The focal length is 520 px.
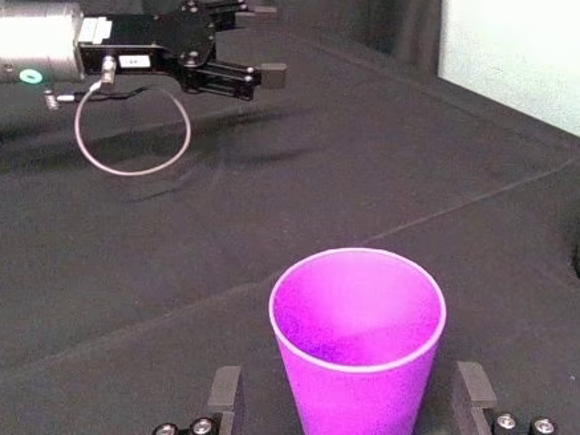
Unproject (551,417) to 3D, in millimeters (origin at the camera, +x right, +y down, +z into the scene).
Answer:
(120, 92, 234)

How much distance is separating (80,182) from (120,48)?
5.07 inches

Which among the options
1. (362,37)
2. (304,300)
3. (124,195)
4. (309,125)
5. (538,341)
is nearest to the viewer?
(304,300)

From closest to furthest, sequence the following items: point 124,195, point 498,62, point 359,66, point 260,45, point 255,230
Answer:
point 255,230
point 124,195
point 359,66
point 260,45
point 498,62

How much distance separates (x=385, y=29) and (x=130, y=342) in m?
0.822

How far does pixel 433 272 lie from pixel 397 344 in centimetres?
11.5

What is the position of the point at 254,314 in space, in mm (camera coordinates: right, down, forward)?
(-20, 56, 302)

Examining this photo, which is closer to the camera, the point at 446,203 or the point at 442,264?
the point at 442,264

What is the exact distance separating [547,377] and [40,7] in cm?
39.8

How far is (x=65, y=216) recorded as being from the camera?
403 mm

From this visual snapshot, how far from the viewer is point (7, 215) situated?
40.9 centimetres

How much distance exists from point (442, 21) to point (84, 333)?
88.3 cm

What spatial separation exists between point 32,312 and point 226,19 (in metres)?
0.265

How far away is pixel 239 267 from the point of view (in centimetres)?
34.0

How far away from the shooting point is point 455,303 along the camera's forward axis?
0.301 m

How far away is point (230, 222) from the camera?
0.385 m

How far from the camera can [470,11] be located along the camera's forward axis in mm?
905

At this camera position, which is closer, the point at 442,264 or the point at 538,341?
the point at 538,341

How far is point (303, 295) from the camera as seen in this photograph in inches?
8.16

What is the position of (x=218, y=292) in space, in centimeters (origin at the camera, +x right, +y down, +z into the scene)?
(-4.3, 4.6, 32.1)

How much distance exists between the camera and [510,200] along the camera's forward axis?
38.7 cm

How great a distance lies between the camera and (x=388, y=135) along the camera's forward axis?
494 millimetres

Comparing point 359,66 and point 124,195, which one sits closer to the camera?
point 124,195
